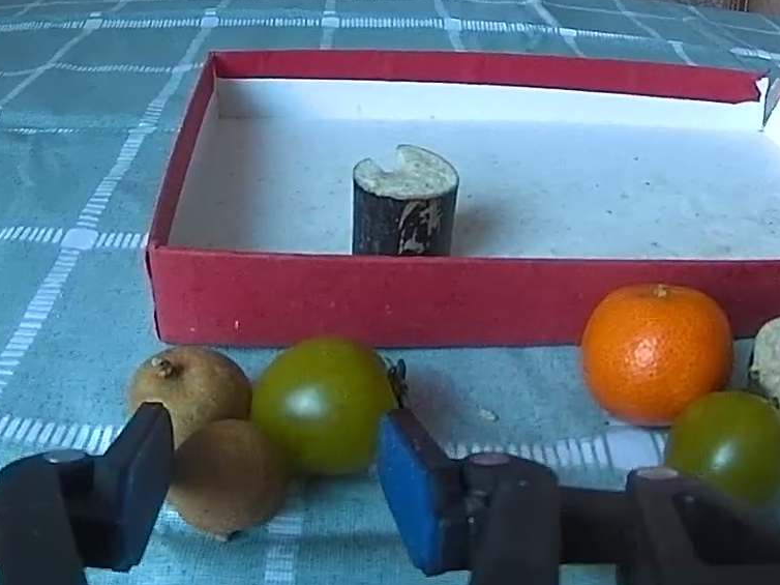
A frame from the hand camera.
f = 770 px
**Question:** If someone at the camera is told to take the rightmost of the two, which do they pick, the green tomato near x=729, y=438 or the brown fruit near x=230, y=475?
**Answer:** the green tomato

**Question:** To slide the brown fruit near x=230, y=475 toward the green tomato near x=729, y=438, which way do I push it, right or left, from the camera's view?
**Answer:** right

